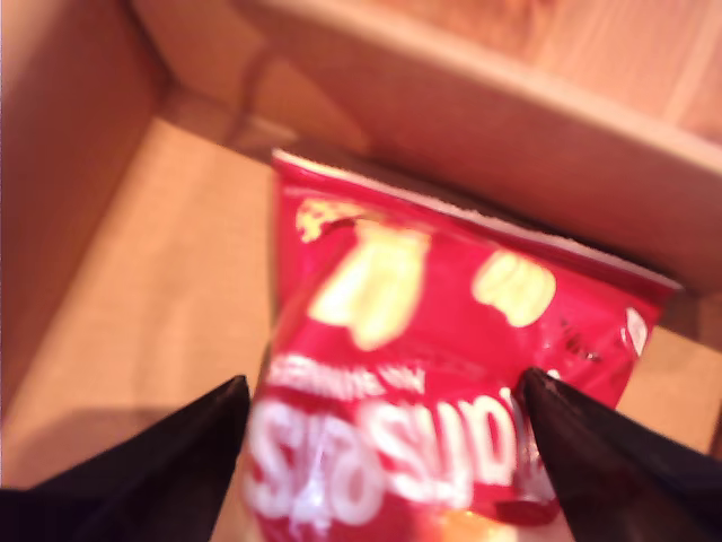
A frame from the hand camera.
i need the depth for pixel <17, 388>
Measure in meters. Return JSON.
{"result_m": 0.145}
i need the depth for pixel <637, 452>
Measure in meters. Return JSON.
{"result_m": 0.088}
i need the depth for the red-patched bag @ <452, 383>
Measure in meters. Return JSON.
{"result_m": 0.119}
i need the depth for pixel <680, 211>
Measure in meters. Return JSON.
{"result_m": 0.117}
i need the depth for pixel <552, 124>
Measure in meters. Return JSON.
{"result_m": 0.103}
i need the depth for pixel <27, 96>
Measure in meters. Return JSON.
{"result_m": 0.104}
